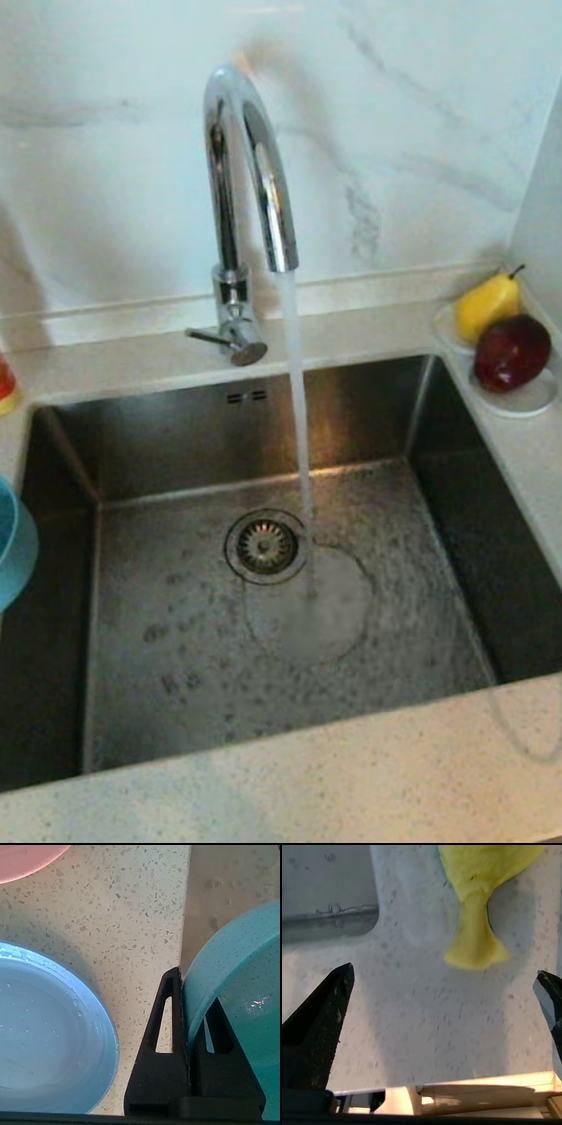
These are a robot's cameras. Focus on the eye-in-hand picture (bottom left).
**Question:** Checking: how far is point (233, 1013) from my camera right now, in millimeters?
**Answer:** Around 151 millimeters

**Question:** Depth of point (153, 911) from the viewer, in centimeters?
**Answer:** Around 22.0 centimeters

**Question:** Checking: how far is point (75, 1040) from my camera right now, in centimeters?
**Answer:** Around 25.3 centimeters

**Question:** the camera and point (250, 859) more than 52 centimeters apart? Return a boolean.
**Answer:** False

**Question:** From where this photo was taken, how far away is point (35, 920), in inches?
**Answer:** Around 8.4 inches

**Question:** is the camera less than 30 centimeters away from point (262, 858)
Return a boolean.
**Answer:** False

